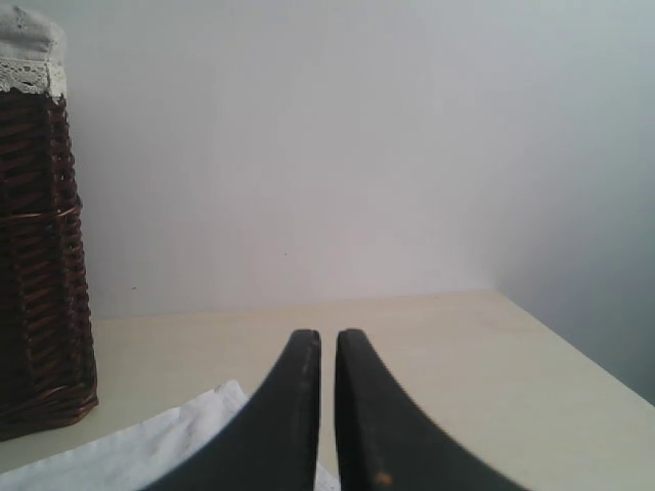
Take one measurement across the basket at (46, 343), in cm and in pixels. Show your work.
Actual size: about 30.3 cm
Edges: (49, 96), (49, 428)
Size in the image = 428 - 96 = 332 px
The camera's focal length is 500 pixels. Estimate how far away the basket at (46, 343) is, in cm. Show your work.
Distance from the camera = focal length * actual size / size in the image = 500 * 30.3 / 332 = 45.6 cm
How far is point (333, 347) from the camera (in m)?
0.629
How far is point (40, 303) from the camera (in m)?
0.454
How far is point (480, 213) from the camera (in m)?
0.750
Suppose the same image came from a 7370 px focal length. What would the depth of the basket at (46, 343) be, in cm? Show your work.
Distance from the camera = focal length * actual size / size in the image = 7370 * 30.3 / 332 = 672.6 cm
